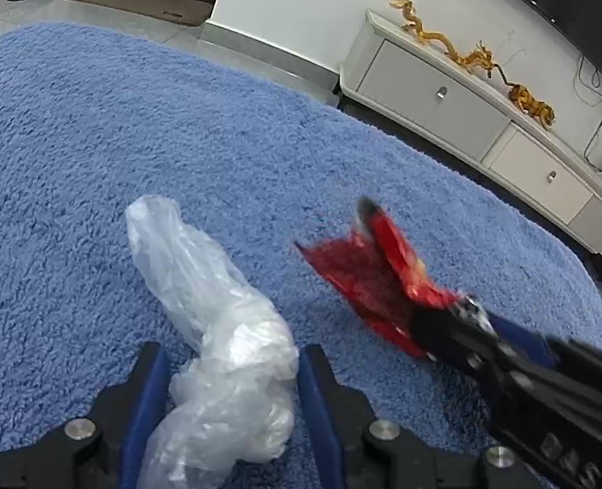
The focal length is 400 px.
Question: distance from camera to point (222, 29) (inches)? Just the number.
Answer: 59.2

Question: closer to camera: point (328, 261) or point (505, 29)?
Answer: point (328, 261)

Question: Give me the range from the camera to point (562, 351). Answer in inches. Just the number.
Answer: 5.9

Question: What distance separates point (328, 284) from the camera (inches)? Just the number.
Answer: 6.7

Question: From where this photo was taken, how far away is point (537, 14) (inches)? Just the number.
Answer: 48.5

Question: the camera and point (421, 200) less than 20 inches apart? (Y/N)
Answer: Y.

